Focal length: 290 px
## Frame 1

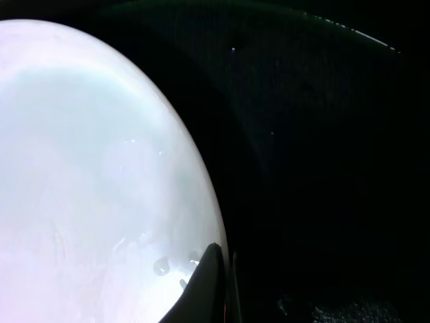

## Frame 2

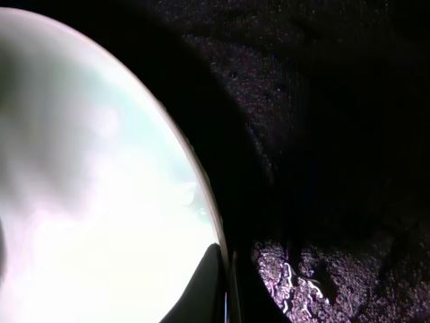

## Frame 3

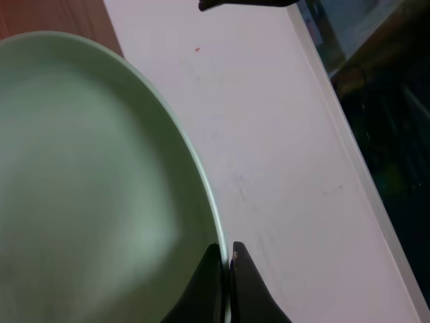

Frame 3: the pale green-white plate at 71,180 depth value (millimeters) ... 144
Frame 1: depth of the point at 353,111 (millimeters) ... 94
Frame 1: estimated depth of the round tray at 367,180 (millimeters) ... 93
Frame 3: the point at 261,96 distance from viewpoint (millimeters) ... 560
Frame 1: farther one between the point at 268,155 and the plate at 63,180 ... plate at 63,180
